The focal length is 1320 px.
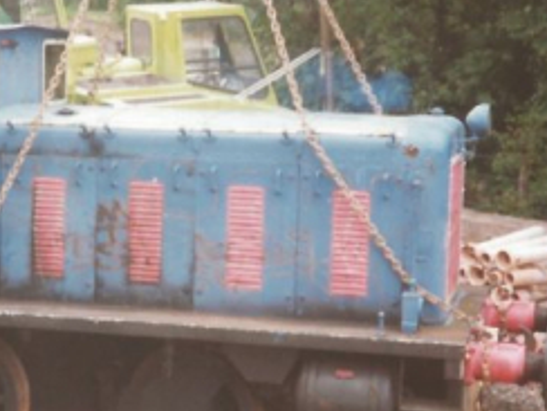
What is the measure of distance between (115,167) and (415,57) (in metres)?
10.5

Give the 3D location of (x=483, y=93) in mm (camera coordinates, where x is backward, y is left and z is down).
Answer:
(-17691, -2781, -1489)

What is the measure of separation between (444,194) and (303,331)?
1245mm

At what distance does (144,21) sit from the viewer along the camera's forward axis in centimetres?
1565

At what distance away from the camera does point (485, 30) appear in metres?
17.5

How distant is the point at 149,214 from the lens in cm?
845

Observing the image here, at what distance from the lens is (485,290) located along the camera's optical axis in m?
9.38

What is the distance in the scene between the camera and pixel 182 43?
50.5 feet

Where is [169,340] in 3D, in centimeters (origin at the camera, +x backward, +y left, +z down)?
(-823, 65, 84)

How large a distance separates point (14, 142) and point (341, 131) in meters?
2.12

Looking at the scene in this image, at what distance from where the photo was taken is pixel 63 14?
16757 mm

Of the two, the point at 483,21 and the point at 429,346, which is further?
the point at 483,21

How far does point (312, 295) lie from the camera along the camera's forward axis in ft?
27.5

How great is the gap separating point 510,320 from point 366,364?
135 centimetres

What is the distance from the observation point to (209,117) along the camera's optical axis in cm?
875

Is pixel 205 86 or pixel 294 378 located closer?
pixel 294 378

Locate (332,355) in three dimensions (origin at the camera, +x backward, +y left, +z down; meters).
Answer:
(-8.11, -0.36, 0.92)

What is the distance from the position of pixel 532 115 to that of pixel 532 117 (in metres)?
0.03

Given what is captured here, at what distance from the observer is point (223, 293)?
27.7ft

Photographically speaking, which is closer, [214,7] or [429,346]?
[429,346]

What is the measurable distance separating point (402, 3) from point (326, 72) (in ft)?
4.94
